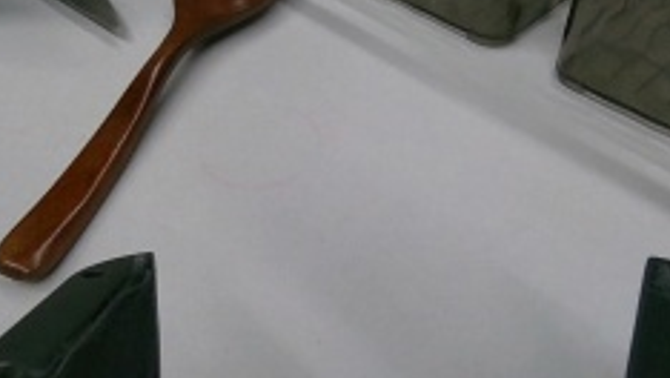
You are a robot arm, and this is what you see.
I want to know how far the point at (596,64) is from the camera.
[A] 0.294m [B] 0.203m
[B] 0.203m

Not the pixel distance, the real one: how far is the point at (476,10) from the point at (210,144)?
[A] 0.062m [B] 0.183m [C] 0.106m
[C] 0.106m

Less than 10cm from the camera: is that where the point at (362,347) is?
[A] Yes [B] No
[B] No

